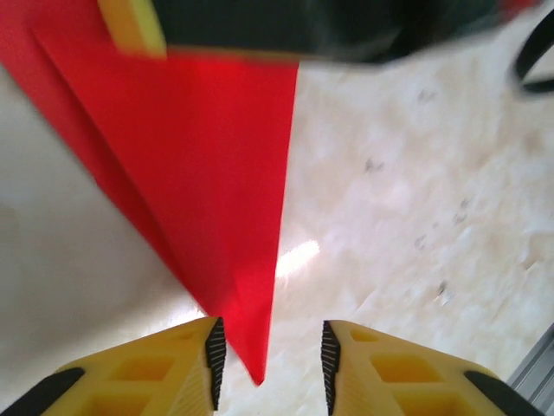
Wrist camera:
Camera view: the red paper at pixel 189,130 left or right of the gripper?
left
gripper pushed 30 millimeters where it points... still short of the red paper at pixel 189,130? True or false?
true
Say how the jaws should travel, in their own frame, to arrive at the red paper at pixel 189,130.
left by 30 millimeters, then up by 45 millimeters, then forward by 51 millimeters
